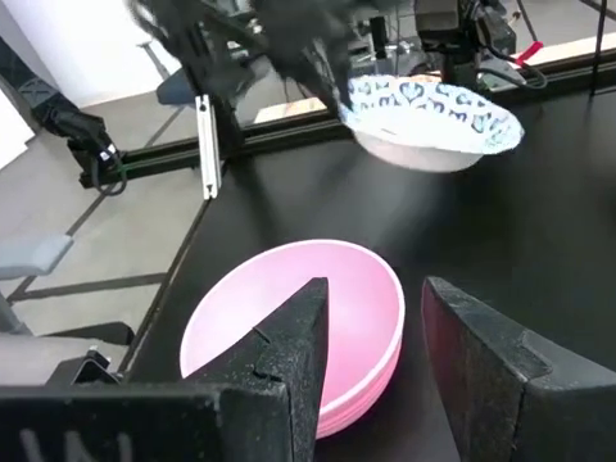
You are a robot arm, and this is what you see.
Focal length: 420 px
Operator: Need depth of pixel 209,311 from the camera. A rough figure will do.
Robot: Approx. 311 millimetres.
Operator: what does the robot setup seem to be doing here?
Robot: Moving or stacking bowls
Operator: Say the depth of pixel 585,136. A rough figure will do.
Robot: Approx. 461 millimetres.
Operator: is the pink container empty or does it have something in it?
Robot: Looks empty
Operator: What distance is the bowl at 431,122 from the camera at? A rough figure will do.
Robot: Approx. 430 millimetres.
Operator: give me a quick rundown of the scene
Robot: A pink bowl sits on a black tabletop between the dark gripper fingers in the foreground. Above and behind it, a blurry dark gripper is by a white bowl with a blue pattern that looks held in the air. Frame rails, cables and a light floor with dark lines are visible in the background.
